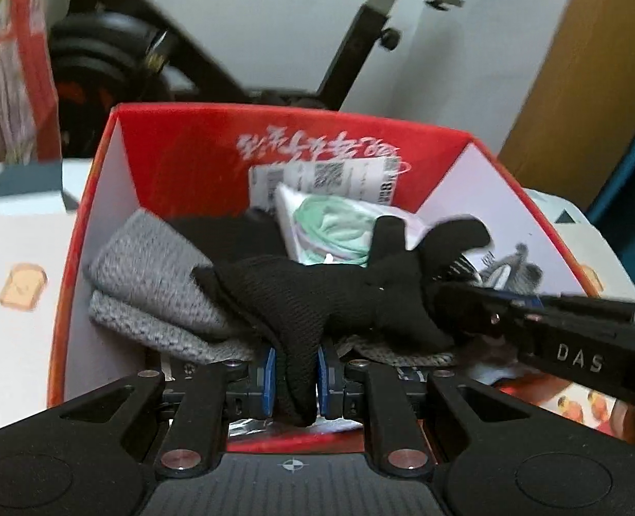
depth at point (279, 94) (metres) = 0.798
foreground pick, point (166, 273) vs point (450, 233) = point (166, 273)
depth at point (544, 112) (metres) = 0.566
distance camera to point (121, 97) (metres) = 0.690
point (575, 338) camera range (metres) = 0.131
